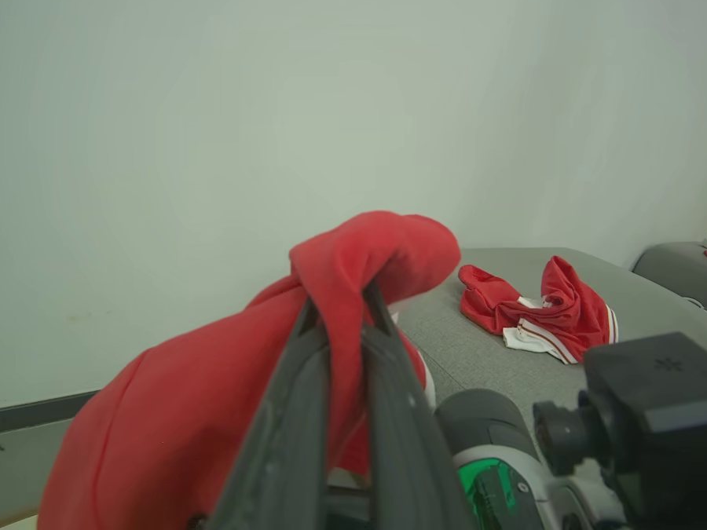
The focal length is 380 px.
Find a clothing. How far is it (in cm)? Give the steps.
Pixel: (557, 324)
Endpoints: (471, 319), (606, 305)
Size in pixels = √((606 − 471)² + (319 − 305)²) = 136 px
True size ≈ 20.3 cm
Depth = focal length × true size / size in pixels = 380 × 20.3 / 136 = 56.7 cm
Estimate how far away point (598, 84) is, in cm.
104.2
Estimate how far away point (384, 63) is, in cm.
66.8
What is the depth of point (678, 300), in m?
0.967
